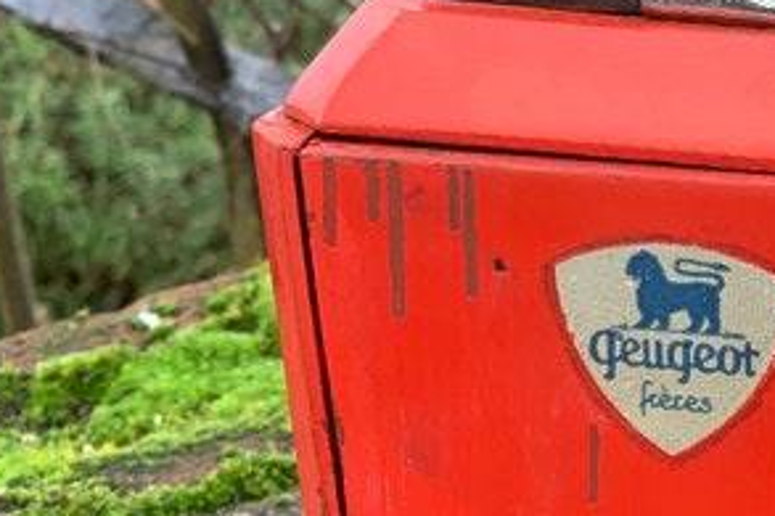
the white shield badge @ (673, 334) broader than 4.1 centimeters No
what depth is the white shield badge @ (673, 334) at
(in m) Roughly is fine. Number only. 0.42
